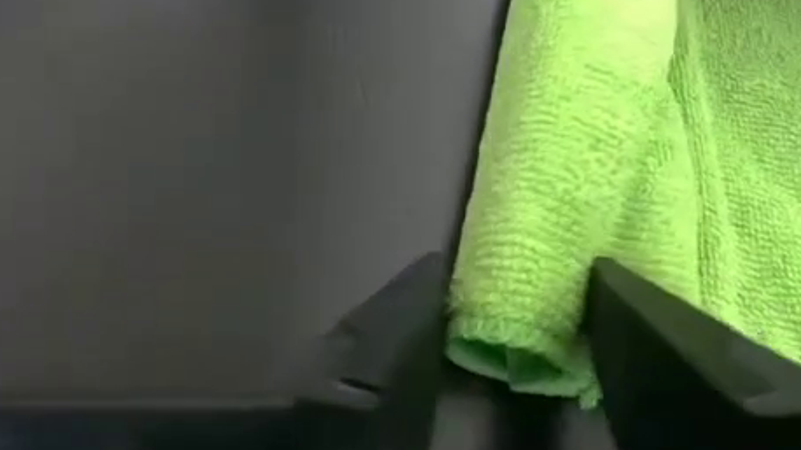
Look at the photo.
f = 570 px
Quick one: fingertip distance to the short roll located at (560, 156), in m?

0.024

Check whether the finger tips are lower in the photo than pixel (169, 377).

no

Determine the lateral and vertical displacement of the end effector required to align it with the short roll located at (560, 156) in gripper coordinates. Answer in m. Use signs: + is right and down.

[0.008, -0.020]

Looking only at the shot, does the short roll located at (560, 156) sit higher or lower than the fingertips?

higher

